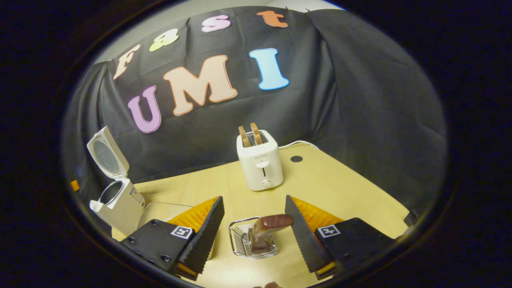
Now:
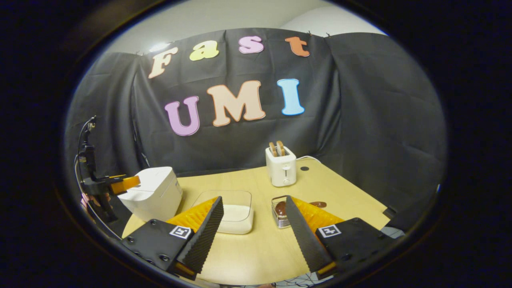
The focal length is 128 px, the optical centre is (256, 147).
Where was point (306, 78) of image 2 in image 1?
[287, 48]
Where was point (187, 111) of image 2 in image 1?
[146, 104]
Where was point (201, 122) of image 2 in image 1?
[162, 114]
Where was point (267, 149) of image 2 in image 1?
[239, 137]
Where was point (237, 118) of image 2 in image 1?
[201, 102]
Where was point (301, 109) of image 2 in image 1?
[285, 81]
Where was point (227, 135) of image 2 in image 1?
[194, 124]
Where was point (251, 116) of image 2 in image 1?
[219, 97]
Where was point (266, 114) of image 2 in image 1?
[238, 92]
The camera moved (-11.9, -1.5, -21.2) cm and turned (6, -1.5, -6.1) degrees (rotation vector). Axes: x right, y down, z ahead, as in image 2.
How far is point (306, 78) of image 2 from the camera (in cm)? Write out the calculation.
Same point in image 1: (287, 48)
Lens distortion: too large to triangulate
Depth ≈ 81.5 cm
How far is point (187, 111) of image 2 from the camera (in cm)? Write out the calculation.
Same point in image 1: (146, 104)
Lens distortion: too large to triangulate
Depth ≈ 77.3 cm
